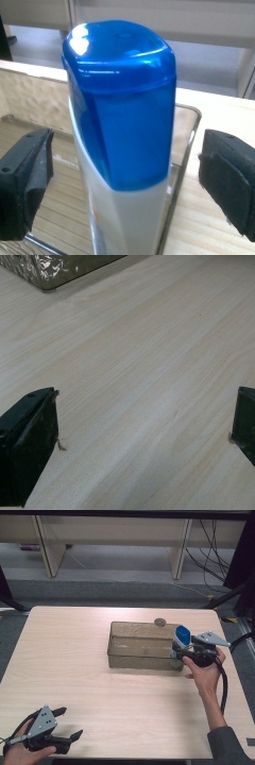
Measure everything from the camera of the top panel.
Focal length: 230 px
Query: How far away from the viewer does pixel (36,70) sit?
A. 70.2 centimetres B. 27.3 centimetres C. 17.0 centimetres D. 43.7 centimetres
Result: D.
Query: For this image, is the camera closer to the bottle located at (121,106) or not, when compared with pixel (119,239)?
A. Yes B. No
Result: A.
Query: Could you estimate how far pixel (183,117) is from the camera?
A. 22.7 centimetres B. 35.5 centimetres
Result: A.
Query: what depth is pixel (58,94) at
A. 48.5 centimetres B. 26.9 centimetres
Result: B.
Query: please estimate depth for pixel (225,14)
A. 120.9 centimetres B. 77.1 centimetres C. 49.2 centimetres
Result: A.
Query: i need the depth for pixel (233,202)
A. 8.4 centimetres B. 14.5 centimetres
Result: A.
Query: Determine whether pixel (242,189) is located at a distance greater than 5.4 centimetres from the camera.
A. Yes B. No
Result: A.
